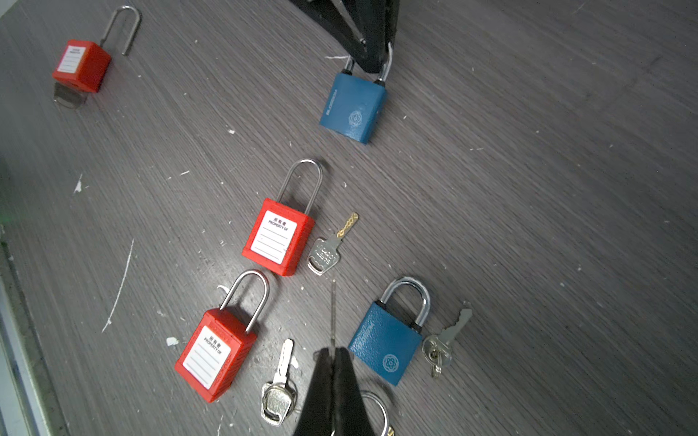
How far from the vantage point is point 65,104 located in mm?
270

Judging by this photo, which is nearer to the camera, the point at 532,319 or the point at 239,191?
the point at 532,319

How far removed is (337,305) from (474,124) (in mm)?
166

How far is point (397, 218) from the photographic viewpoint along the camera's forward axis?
18.5cm

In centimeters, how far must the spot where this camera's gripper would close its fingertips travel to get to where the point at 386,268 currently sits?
9.6

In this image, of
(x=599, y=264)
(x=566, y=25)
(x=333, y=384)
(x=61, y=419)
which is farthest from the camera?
(x=61, y=419)

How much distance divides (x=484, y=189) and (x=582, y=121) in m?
0.08

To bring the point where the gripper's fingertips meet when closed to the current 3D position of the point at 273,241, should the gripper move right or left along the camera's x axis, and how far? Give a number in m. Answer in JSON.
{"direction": "left", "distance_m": 0.043}

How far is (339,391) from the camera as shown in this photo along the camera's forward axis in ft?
0.23

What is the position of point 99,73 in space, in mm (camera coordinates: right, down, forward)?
(-263, -155, 276)

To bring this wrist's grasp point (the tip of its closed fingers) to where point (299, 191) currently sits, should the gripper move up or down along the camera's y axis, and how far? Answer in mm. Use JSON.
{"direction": "up", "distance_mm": 73}

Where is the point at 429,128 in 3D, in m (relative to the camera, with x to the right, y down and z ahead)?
(0.076, -0.067, 0.193)

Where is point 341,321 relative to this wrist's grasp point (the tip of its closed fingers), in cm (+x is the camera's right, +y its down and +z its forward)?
(0.7, 2.0, 8.6)

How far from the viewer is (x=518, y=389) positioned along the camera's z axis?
152 millimetres

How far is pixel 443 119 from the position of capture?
0.19 meters

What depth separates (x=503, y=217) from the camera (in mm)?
171

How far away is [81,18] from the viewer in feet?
1.01

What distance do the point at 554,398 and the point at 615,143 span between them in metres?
0.16

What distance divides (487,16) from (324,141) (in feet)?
0.54

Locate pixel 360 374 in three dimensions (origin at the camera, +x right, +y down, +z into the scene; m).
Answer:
(0.019, 0.102, 0.171)

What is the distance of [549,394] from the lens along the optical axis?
149mm

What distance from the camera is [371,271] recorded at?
0.18m

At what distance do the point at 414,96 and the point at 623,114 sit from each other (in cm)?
13.9

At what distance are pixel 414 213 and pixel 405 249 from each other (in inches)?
1.04

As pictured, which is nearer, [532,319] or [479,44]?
[532,319]

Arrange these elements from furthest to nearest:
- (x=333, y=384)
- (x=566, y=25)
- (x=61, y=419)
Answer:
(x=61, y=419)
(x=566, y=25)
(x=333, y=384)

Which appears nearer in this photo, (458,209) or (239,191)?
(458,209)
